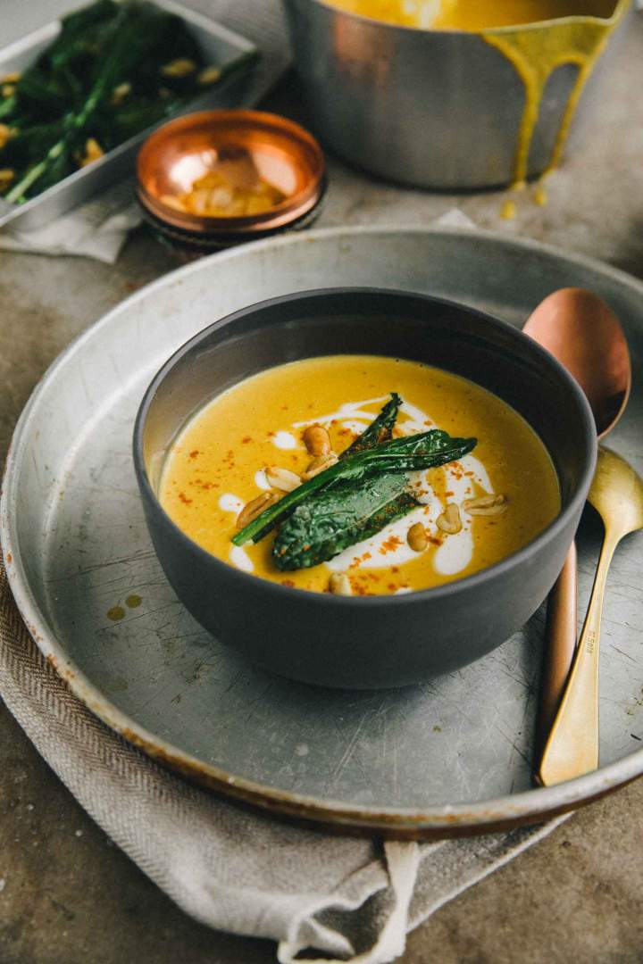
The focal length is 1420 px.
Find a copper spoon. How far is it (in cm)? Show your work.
Position in the image: (608, 400)
Edges: (538, 747), (589, 292)
Size in the image = √((589 − 538)² + (747 − 292)²) = 458 px
Physical size ≈ 17.9 cm
Distance from the camera = focal length × physical size / size in the image = 1420 × 17.9 / 458 = 55.5 cm
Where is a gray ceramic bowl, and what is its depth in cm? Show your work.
Position in the image: (365, 619)
Edges: (265, 666), (465, 311)
Size in the image = √((465 − 265)² + (666 − 311)²) = 407 px
Physical size ≈ 12.9 cm
Distance from the camera = focal length × physical size / size in the image = 1420 × 12.9 / 407 = 45.0 cm
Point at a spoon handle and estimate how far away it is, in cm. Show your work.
Position in the image: (580, 695)
Edges: (561, 782), (609, 535)
Size in the image = √((609 − 561)² + (782 − 535)²) = 252 px
Physical size ≈ 8.0 cm
Distance from the camera = focal length × physical size / size in the image = 1420 × 8.0 / 252 = 45.1 cm
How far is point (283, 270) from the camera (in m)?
0.603
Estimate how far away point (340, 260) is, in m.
0.605
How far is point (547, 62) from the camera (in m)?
0.642
